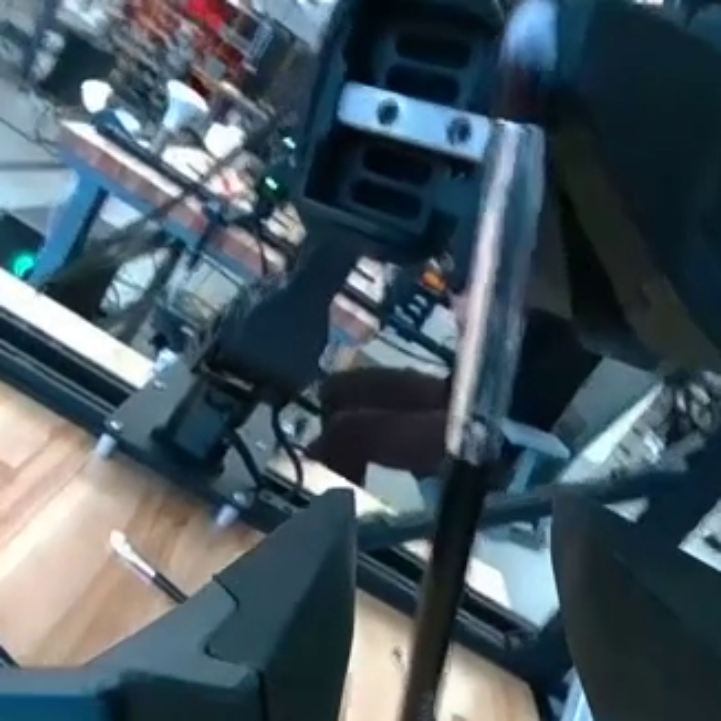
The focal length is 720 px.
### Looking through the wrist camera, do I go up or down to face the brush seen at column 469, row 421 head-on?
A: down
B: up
B

